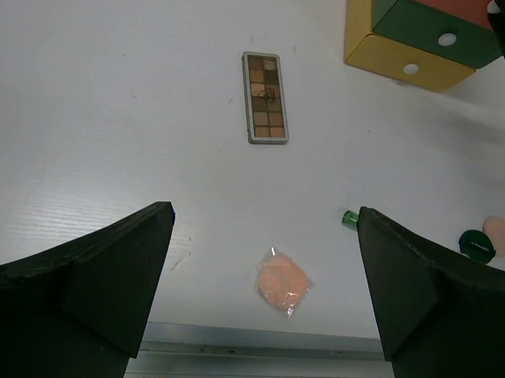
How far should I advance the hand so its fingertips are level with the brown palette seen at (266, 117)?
around 26.1 cm

